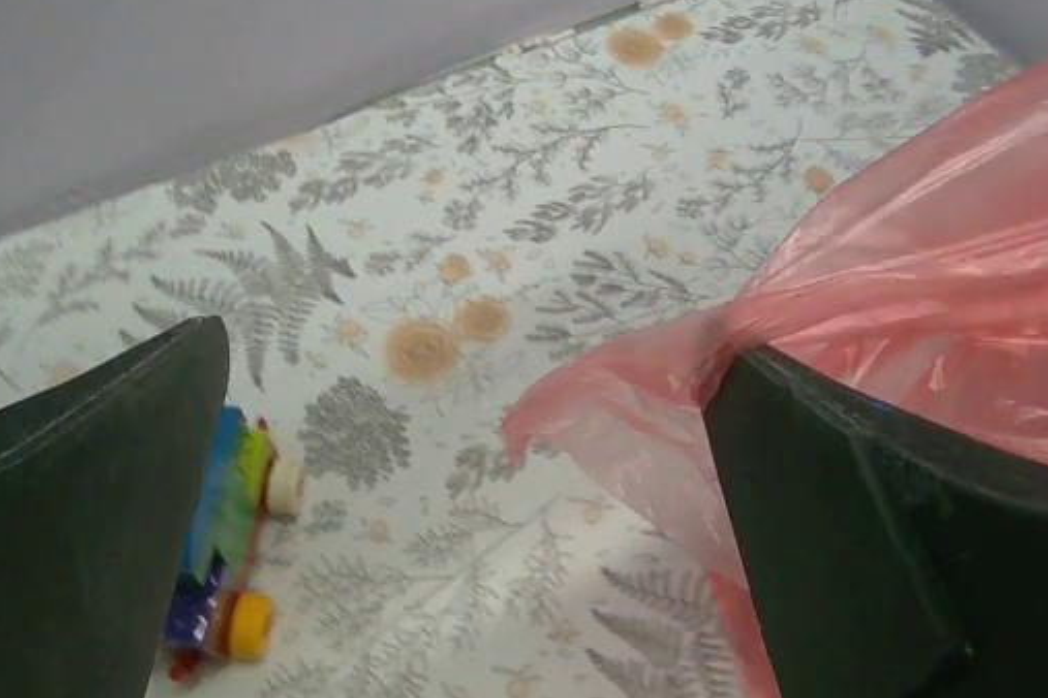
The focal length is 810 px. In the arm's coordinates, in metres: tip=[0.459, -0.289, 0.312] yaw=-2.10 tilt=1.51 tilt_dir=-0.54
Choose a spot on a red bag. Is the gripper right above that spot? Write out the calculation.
Red bag: at (966, 281)
Spot straight below the gripper: (419, 638)
Offset right in the image: about 0.097 m
Offset up in the image: about 0.011 m
Image right, in the arm's axes = (cos(yaw), sin(yaw)) = (cos(-2.10), sin(-2.10)) = (-0.505, -0.863)
Image up, in the arm's axes = (-sin(yaw), cos(yaw)) = (0.863, -0.505)
Move = offset right * image right + offset up * image up = 0.097 * (-0.505, -0.863) + 0.011 * (0.863, -0.505) = (-0.039, -0.089) m
Goal = tip + move = (0.459, -0.289) + (-0.039, -0.089) = (0.420, -0.378) m
Length of the move = sqrt((-0.039)^2 + (-0.089)^2) = 0.097 m
Lined up (within 0.02 m)? 0.097 >= 0.02, so no
